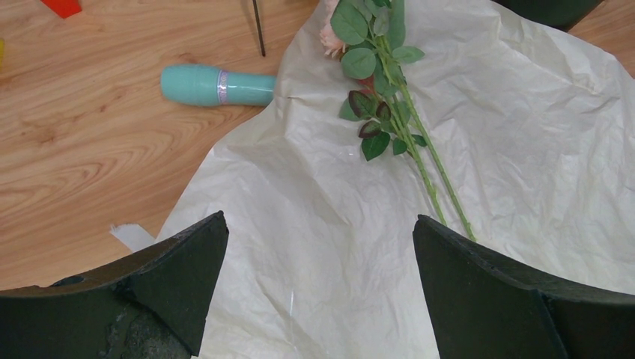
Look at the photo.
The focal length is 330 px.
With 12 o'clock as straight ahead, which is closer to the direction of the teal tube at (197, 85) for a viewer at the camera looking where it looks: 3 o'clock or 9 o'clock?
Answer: 9 o'clock
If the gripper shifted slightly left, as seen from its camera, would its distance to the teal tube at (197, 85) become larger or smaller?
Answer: smaller
